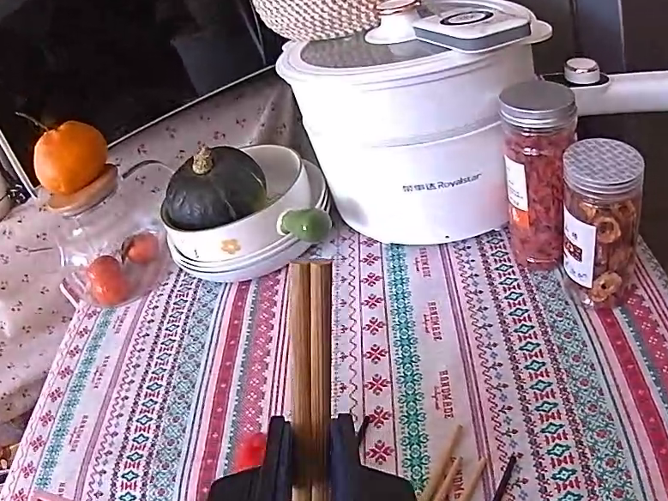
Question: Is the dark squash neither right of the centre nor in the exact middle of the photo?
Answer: yes

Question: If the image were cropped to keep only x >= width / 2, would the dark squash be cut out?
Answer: yes

